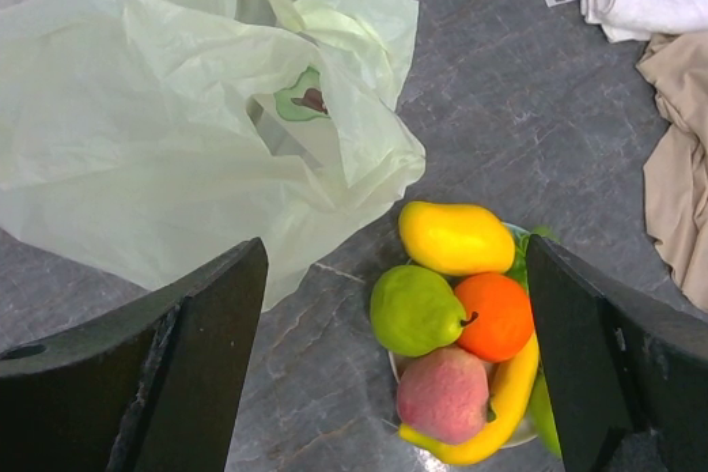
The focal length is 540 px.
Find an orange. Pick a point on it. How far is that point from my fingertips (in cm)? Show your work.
Where the fingertips would meet: at (394, 249), depth ≈ 14.9 cm
Orange: at (499, 329), depth ≈ 43.8 cm
Ahead = object depth − fingertip depth = 43.8 − 14.9 = 28.9 cm
Right of the fingertips ≈ 8.3 cm
Down from the fingertips ≈ 10.2 cm
Distance = √(ahead² + right² + down²) = √(28.9² + 8.3² + 10.2²) = 31.8 cm
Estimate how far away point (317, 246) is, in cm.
24.8
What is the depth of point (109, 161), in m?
0.26
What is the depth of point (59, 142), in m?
0.25
